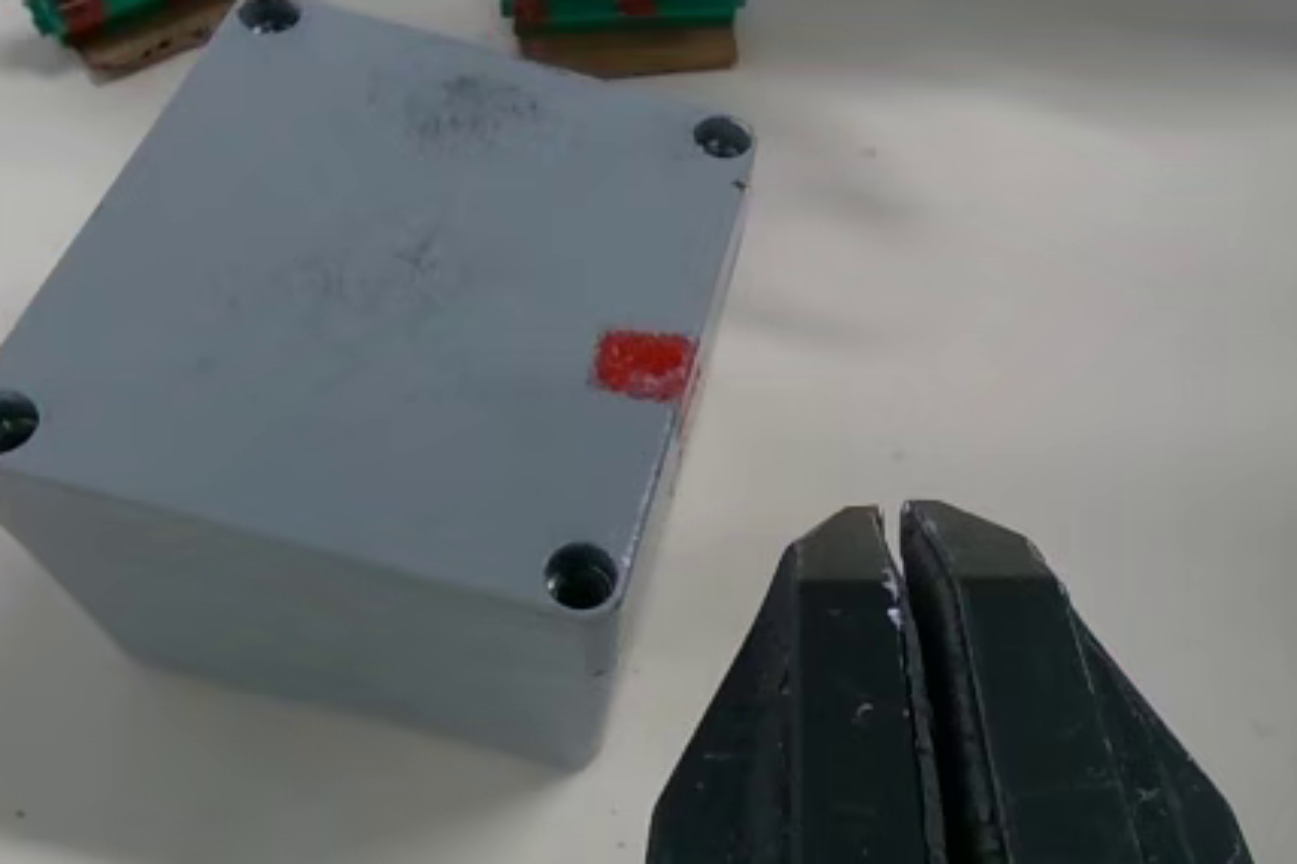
Q: Give me the width of the box, please.
[A] 11 cm
[B] 7 cm
A: [B]
Q: Give me the depth of the box.
[A] 12 cm
[B] 22 cm
[C] 70 cm
[D] 39 cm
A: [A]
